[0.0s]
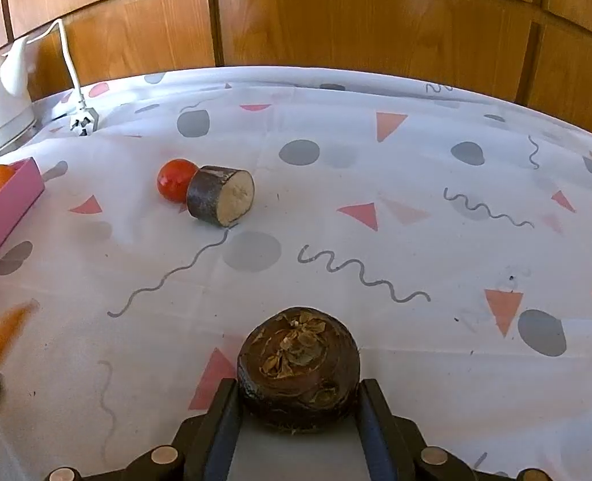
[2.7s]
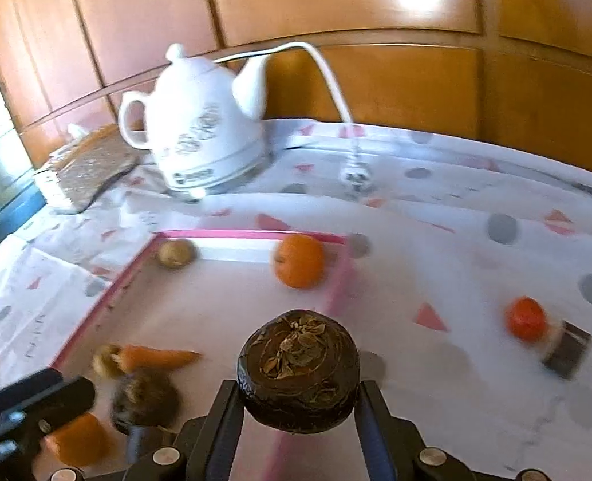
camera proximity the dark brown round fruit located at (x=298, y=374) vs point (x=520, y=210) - The dark brown round fruit located at (x=298, y=374)
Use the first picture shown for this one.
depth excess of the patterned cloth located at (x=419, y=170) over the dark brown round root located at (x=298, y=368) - 144mm
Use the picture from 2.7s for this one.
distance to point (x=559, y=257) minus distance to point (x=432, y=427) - 78mm
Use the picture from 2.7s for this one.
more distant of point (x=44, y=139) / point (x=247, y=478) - Point (x=44, y=139)
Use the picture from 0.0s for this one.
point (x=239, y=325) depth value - 142mm
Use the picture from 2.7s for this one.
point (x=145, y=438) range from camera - 147mm
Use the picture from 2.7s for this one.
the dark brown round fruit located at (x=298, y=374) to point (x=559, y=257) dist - 265mm
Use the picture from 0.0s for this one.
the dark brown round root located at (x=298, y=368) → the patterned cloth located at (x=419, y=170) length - 194mm
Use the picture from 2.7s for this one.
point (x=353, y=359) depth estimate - 108mm
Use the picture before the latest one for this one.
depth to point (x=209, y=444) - 75mm
